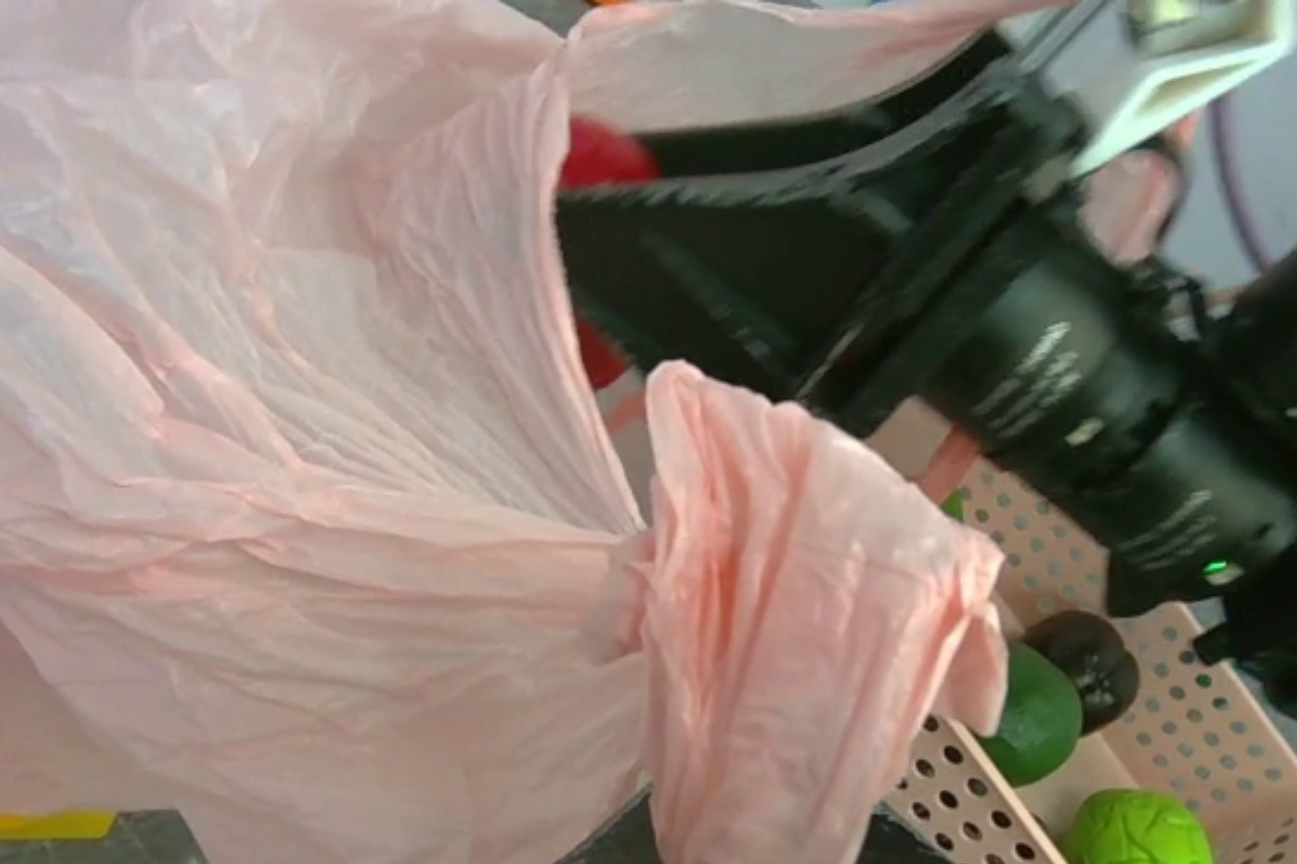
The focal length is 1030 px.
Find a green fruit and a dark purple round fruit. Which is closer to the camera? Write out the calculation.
Green fruit: at (1137, 841), depth ≈ 45.2 cm
Dark purple round fruit: at (1073, 637), depth ≈ 50.2 cm
Depths: 45.2 < 50.2
Closer to the camera: green fruit
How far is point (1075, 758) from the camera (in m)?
0.520
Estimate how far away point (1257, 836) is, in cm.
51.0
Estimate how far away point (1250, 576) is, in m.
0.272
